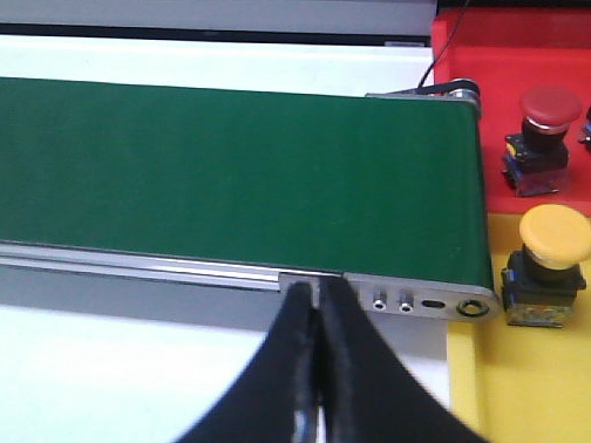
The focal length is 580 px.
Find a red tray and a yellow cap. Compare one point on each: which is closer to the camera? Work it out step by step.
Red tray: at (513, 49), depth ≈ 55.4 cm
Yellow cap: at (557, 233), depth ≈ 30.4 cm
Compare the depths: 30.4 < 55.4
Closer to the camera: yellow cap
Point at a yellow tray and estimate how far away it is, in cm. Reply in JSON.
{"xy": [555, 395], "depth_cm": 32.1}
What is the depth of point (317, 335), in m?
0.091
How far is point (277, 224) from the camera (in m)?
0.331
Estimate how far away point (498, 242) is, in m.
0.384
